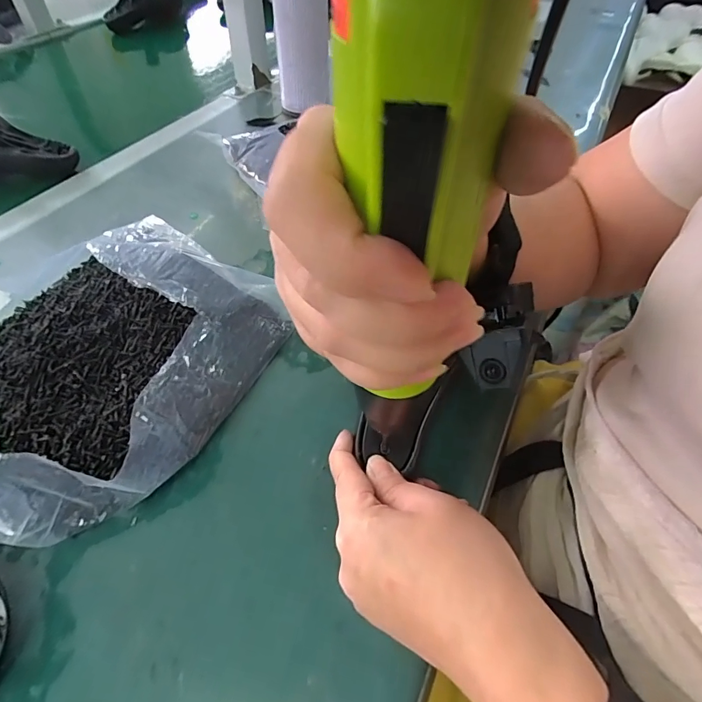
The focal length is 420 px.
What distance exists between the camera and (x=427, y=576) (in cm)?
19.1

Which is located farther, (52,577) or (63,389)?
(63,389)

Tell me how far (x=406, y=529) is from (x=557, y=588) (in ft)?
0.430

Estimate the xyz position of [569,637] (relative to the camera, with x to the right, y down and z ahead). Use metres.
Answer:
(0.087, 0.114, 0.186)

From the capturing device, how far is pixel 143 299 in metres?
0.327

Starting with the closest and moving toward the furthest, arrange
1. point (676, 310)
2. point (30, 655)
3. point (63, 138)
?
point (676, 310), point (30, 655), point (63, 138)

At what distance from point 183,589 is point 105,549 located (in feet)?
0.174

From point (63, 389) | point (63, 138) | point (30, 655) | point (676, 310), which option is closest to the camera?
point (676, 310)

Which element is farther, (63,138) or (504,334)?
(63,138)

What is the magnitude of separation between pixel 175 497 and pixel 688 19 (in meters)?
2.232

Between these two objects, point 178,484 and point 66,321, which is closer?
point 178,484

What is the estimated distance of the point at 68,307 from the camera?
0.324 meters

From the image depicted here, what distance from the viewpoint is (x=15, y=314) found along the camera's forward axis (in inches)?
13.32

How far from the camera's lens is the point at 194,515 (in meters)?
0.269

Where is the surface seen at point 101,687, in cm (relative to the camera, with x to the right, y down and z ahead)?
(-12.4, 16.3, 22.1)

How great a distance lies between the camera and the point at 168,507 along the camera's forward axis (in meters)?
0.269

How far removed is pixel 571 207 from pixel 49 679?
15.20 inches

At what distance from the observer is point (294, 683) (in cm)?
22.8

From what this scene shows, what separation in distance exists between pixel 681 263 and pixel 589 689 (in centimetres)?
17.1

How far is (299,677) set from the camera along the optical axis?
0.751 ft

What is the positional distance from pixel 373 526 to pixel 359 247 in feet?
0.496

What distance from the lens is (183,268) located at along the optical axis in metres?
0.335

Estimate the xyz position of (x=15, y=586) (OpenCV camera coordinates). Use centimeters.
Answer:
(-18.9, 13.0, 24.5)
